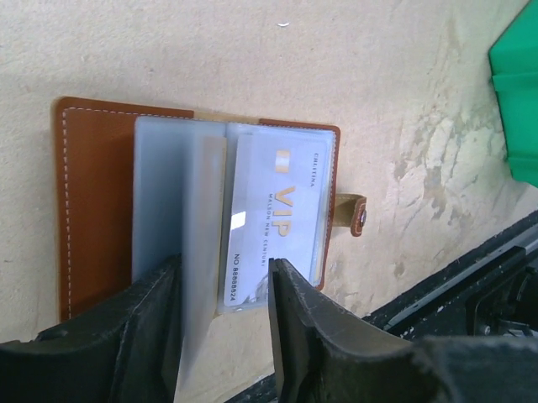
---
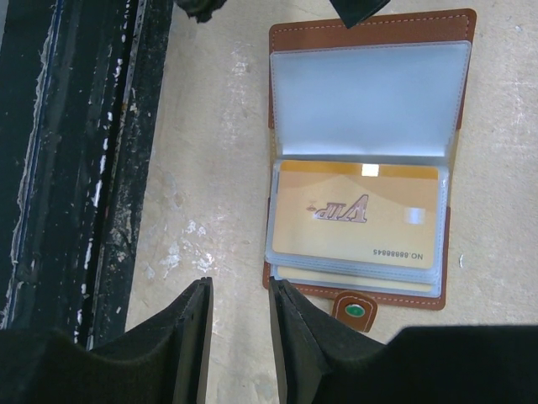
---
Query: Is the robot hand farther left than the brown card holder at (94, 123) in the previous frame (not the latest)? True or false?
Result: false
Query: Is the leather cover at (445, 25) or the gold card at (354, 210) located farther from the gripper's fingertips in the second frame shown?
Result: the leather cover
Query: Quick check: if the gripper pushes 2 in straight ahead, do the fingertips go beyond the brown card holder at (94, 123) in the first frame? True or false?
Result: true
